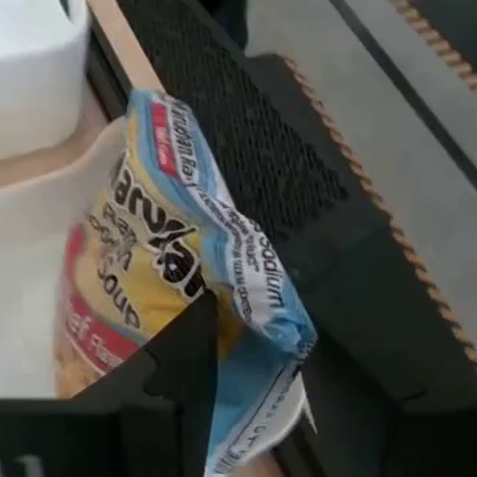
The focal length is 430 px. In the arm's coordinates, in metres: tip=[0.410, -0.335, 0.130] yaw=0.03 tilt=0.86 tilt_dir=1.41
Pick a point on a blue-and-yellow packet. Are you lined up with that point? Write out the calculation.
Blue-and-yellow packet: pixel (180, 245)
Spot straight below the gripper: (260, 314)
Error right in the picture ≈ -0.020 m
Error up in the picture ≈ 0.018 m
Picture right, in the arm's axes = (cos(yaw), sin(yaw)) = (cos(0.03), sin(0.03)) = (1.000, 0.030)
Picture up, in the arm's axes = (-sin(yaw), cos(yaw)) = (-0.030, 1.000)
Move = error right × picture right + error up × picture up = -0.020 × (1.000, 0.030) + 0.018 × (-0.030, 1.000) = (-0.021, 0.017) m
New position = tip + move = (0.410, -0.335) + (-0.021, 0.017) = (0.389, -0.318) m
Length of the move = √((-0.021)² + 0.017²) = 0.027 m
Lined up (within 0.02 m)? 0.027 ≥ 0.02, so no
